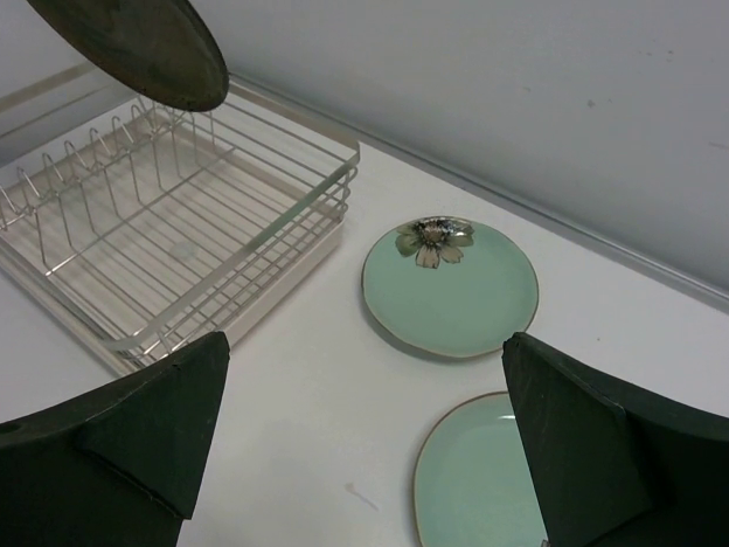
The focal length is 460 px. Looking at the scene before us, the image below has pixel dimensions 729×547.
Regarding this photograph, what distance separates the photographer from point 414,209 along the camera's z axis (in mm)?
614

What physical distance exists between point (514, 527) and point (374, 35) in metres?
0.637

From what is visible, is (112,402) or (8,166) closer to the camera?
(112,402)

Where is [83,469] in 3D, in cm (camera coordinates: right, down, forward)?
(-4.5, 3.2, 7.4)

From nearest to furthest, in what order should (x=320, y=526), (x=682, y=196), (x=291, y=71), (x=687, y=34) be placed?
(x=320, y=526), (x=687, y=34), (x=682, y=196), (x=291, y=71)

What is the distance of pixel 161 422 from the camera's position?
0.332 feet

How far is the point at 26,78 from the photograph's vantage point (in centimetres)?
73.7

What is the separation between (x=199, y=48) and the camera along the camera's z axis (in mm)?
434

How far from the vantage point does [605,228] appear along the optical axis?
0.622 meters

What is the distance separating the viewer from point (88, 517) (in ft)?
0.248

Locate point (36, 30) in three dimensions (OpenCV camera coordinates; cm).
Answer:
(-50.9, -37.7, 72.1)

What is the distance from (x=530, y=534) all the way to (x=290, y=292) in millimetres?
334

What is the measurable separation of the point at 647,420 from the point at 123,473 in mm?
94

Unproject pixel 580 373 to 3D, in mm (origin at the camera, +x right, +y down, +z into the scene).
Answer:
(49, 23, 103)

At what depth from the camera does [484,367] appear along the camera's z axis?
469 millimetres

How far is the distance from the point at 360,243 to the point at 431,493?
30.0 cm

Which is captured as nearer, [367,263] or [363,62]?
[367,263]

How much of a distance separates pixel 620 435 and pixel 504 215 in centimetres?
55.7

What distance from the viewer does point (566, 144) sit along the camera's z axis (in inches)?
23.12

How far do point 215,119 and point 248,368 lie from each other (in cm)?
40.1

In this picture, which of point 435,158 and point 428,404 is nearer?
point 428,404

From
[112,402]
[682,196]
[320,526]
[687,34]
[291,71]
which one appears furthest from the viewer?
[291,71]

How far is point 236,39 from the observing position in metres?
0.846
